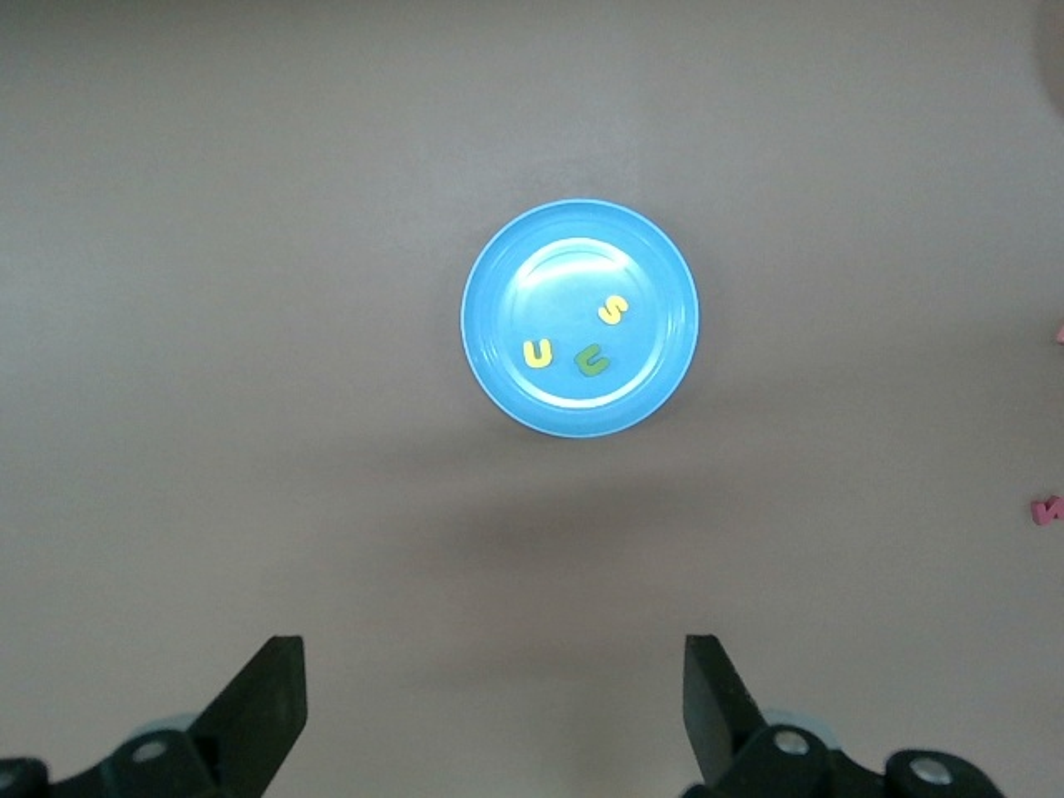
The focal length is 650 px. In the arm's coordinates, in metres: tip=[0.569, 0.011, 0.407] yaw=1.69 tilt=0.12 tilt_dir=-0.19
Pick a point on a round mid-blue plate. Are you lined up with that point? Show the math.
Round mid-blue plate: pixel (582, 300)
Going straight down, the gripper lands at: (542, 384)
Gap right in the picture: about 0.036 m
Gap up in the picture: about 0.072 m
Picture right, in the arm's axes = (cos(yaw), sin(yaw)) = (cos(1.69), sin(1.69)) = (-0.119, 0.993)
Picture up, in the arm's axes = (-sin(yaw), cos(yaw)) = (-0.993, -0.119)
Move = gap right * picture right + gap up * picture up = 0.036 * (-0.119, 0.993) + 0.072 * (-0.993, -0.119) = (-0.076, 0.027) m
New position = tip + move = (0.569, 0.011) + (-0.076, 0.027) = (0.493, 0.038) m
Length of the move = sqrt((-0.076)^2 + 0.027^2) = 0.081 m
Lined up (within 0.02 m)? 0.081 >= 0.02, so no
